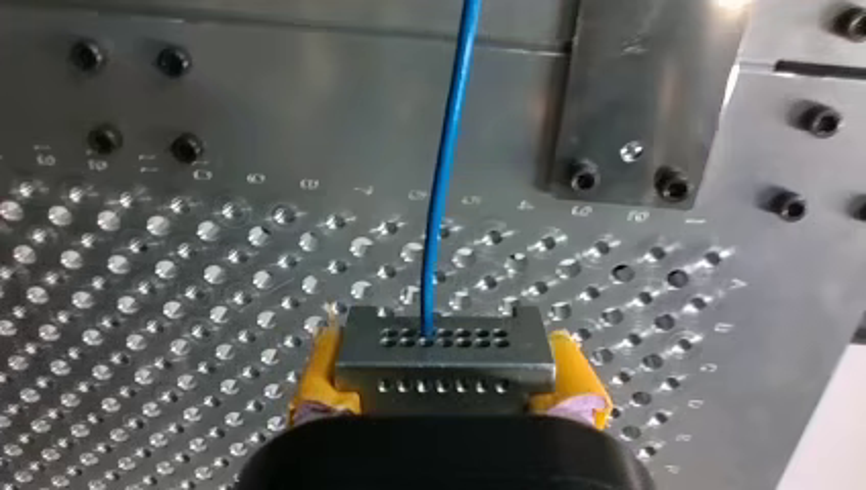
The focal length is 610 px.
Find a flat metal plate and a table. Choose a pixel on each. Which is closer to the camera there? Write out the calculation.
Flat metal plate: pixel (644, 92), depth ≈ 19.5 cm
Table: pixel (154, 266), depth ≈ 25.2 cm
Compare the depths: 19.5 < 25.2
Closer to the camera: flat metal plate
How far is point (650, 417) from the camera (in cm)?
26.6
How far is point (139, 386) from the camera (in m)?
0.286
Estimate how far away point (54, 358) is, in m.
0.282
